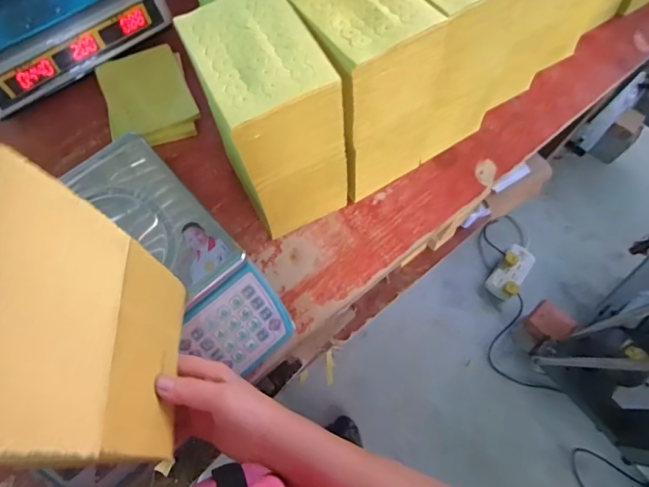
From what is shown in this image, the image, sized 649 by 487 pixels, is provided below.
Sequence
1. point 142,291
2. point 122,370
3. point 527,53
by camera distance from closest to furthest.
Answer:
point 122,370
point 142,291
point 527,53

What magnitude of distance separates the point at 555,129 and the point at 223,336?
576mm

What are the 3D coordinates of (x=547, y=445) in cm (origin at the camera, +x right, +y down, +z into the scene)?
(68.9, 62.4, 130.2)

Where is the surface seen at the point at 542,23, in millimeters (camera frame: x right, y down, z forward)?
(292, -295, 565)

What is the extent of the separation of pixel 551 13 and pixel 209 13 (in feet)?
1.478

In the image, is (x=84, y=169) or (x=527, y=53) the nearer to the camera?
(x=84, y=169)

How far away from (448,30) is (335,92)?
0.474ft

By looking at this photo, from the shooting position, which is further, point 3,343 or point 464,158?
point 464,158

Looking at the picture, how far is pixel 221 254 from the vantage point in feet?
1.515

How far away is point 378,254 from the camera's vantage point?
1.885ft

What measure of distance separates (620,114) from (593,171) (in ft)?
0.780

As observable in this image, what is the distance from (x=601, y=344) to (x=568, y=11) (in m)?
0.873

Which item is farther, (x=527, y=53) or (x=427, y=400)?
(x=427, y=400)

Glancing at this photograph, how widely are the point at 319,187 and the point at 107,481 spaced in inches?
15.93

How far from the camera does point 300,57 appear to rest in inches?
16.07

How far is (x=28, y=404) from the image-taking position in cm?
22.9

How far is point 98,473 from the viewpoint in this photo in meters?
0.428

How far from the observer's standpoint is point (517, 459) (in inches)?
51.24

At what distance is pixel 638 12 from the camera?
73.3cm

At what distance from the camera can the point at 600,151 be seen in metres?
1.598

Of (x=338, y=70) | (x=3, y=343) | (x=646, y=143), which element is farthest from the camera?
(x=646, y=143)

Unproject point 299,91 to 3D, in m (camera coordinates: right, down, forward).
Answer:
(-0.024, -0.145, 0.396)

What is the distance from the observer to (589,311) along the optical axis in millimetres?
1249
